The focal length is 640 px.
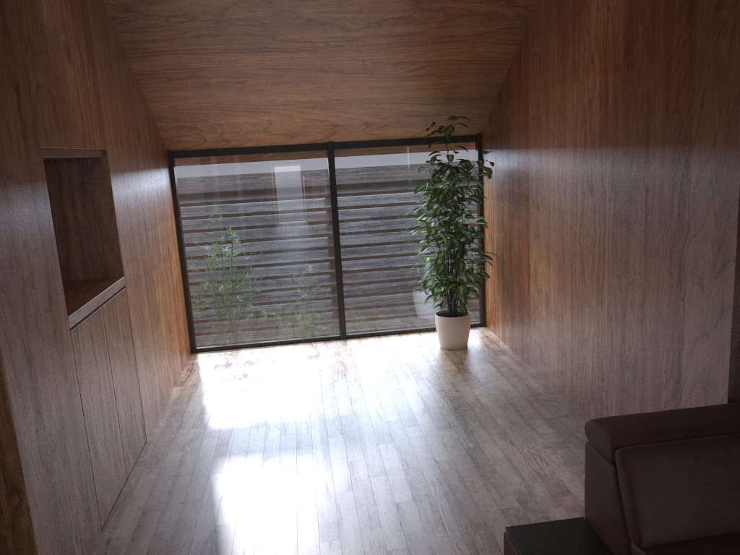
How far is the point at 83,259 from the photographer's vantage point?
3257mm

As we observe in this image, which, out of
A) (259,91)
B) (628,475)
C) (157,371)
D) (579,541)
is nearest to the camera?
(628,475)

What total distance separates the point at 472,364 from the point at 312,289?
1.44 meters

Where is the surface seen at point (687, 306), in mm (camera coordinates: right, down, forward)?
(1193, 97, 2489)

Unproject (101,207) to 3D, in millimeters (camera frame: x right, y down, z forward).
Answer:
(-1403, -373, 3221)

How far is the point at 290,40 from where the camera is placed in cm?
377

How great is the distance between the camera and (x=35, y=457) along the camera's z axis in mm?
2091

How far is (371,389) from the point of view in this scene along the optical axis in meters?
4.06

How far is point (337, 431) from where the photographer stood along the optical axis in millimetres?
3476

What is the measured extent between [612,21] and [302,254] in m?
2.87

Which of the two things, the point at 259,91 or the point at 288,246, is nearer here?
the point at 259,91

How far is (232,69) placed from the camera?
3952 mm

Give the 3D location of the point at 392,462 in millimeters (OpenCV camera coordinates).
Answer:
(59, 876, 3091)

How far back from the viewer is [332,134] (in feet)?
15.6

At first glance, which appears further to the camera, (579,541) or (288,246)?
(288,246)

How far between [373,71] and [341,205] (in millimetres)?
1180

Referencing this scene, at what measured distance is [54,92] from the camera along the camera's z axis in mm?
2523

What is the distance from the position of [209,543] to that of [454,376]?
2080 mm

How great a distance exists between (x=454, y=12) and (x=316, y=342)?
2660mm

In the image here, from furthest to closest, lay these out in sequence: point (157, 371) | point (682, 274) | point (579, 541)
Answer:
point (157, 371)
point (682, 274)
point (579, 541)

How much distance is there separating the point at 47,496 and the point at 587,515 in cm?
184

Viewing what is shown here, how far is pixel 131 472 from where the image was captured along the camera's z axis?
3.13 meters

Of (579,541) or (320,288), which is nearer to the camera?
(579,541)
